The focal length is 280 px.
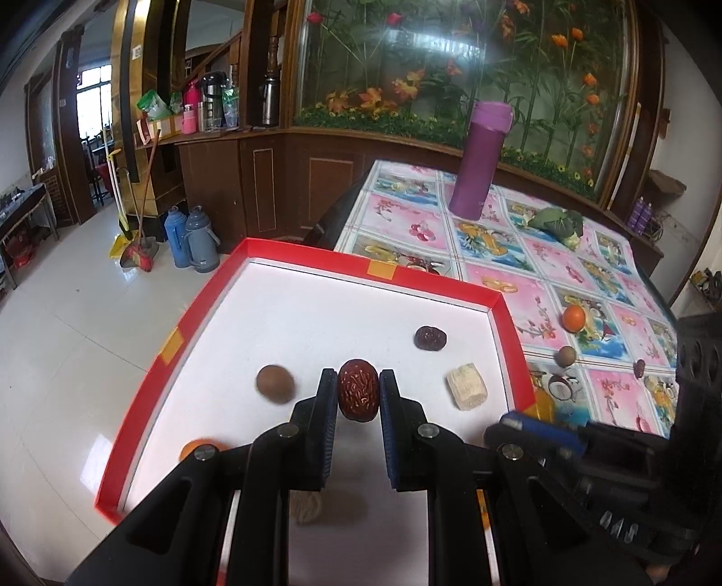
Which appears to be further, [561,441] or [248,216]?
[248,216]

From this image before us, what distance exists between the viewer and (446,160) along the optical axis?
45.47 inches

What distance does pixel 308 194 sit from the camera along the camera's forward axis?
141.0 cm

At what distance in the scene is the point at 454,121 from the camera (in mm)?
1101

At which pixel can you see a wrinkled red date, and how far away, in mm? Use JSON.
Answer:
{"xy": [358, 390], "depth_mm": 113}

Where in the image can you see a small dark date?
(639, 368)

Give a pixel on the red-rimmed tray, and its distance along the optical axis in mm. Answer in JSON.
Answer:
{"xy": [361, 266], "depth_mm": 261}

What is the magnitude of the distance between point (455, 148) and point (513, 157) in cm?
32.0

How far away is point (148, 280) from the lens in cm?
135.4

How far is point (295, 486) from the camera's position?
0.07m

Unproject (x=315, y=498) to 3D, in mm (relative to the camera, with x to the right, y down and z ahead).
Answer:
(-22, 101, 119)

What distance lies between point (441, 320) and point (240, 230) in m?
1.47

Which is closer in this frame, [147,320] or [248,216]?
[147,320]

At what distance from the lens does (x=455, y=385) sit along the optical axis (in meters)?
0.19

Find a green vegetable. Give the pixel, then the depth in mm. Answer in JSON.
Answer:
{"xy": [557, 223], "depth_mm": 460}

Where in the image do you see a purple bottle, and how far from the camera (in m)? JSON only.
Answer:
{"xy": [481, 160], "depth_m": 0.386}

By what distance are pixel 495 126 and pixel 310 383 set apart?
44.8 centimetres

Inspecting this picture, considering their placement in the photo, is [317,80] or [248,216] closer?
[317,80]

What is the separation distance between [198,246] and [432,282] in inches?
57.99

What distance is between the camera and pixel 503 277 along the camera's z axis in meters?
0.34

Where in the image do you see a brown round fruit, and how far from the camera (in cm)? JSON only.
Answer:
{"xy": [275, 383], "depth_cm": 15.7}

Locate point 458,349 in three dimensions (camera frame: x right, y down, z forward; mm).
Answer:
(88, 38, 230)

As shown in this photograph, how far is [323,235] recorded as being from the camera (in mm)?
351
